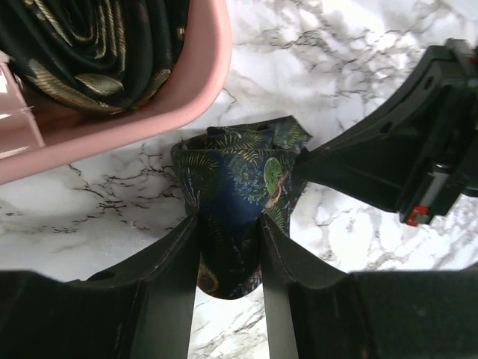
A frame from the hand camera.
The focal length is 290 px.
[request] how far is the pink tray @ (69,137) off the gripper centerline, left or right? Answer in centimeters. A rough figure will do.
[reply] About 4 cm left.
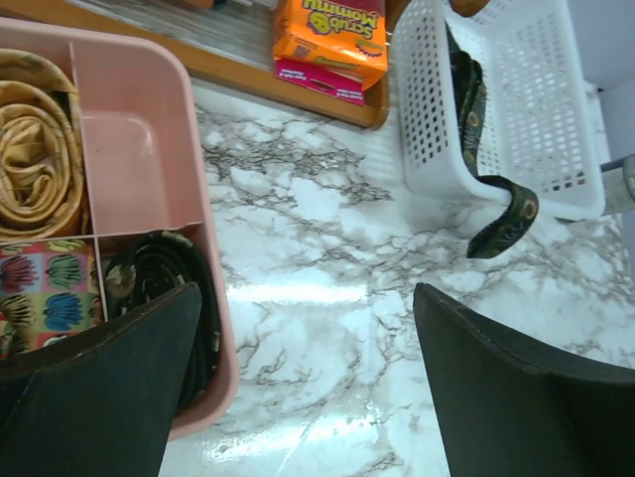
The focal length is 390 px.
[request] how far is the pink tray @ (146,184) off the gripper centerline, left or right? Answer in centimeters. A rough figure will do.
[reply] About 13 cm left.
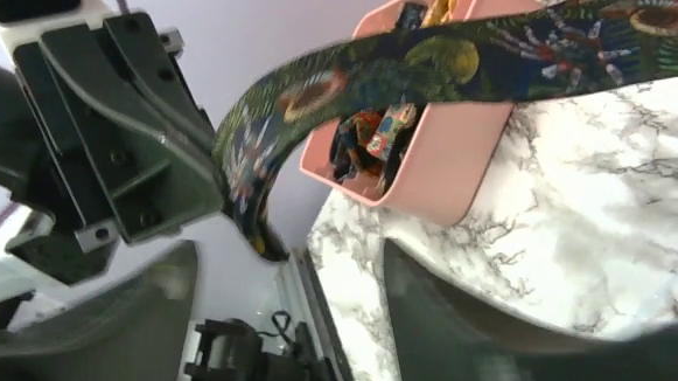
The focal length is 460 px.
[request] how far is the pink tray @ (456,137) off the gripper centerline, left or right? Answer in centimeters. A rough figure will do.
[reply] About 13 cm right.
